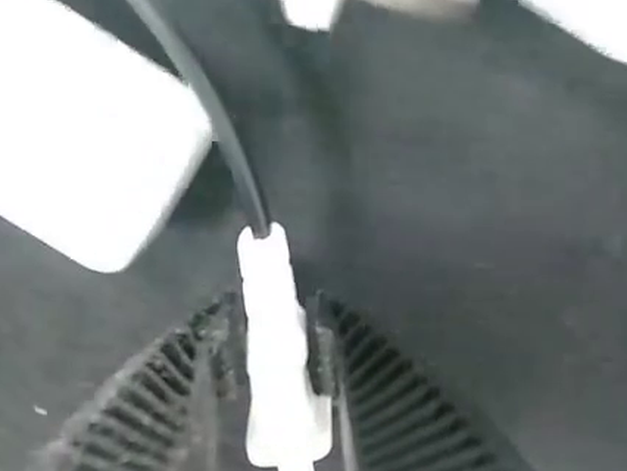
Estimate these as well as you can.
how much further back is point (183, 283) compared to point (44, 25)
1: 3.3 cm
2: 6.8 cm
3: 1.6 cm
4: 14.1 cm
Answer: 1
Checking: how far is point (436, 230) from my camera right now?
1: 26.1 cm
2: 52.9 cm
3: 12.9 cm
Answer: 3
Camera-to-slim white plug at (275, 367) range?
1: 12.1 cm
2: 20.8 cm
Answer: 1
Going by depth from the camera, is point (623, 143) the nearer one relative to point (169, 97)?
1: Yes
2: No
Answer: 2
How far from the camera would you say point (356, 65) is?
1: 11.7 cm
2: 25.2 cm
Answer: 1
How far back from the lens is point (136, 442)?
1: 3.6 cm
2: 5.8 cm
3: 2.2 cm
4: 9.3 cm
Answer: 4
